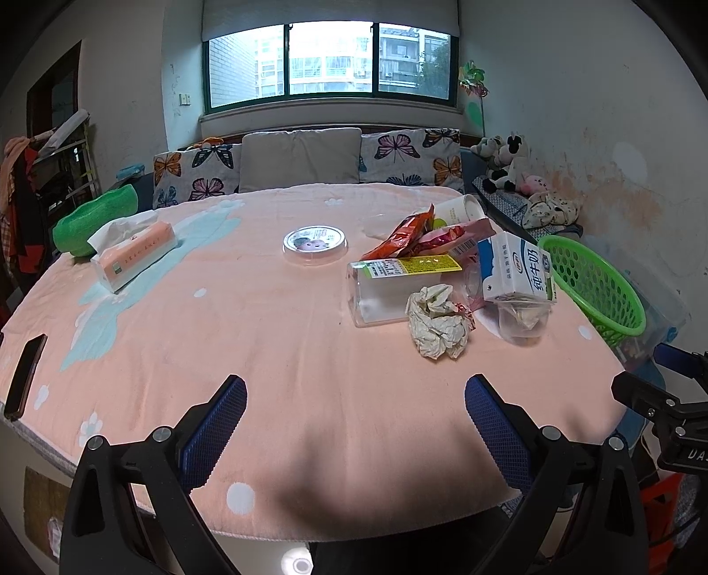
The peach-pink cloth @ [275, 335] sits 25.6 cm from the camera.
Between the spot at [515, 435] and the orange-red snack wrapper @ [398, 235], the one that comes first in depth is the spot at [515, 435].
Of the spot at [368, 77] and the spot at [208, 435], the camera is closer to the spot at [208, 435].
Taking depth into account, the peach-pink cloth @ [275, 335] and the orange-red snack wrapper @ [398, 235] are 15.9 cm apart.
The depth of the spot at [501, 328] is 25.6 cm.
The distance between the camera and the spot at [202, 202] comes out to 60.6 cm.
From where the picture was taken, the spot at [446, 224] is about 29.9 cm away.
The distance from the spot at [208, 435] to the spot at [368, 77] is 236.1 cm.
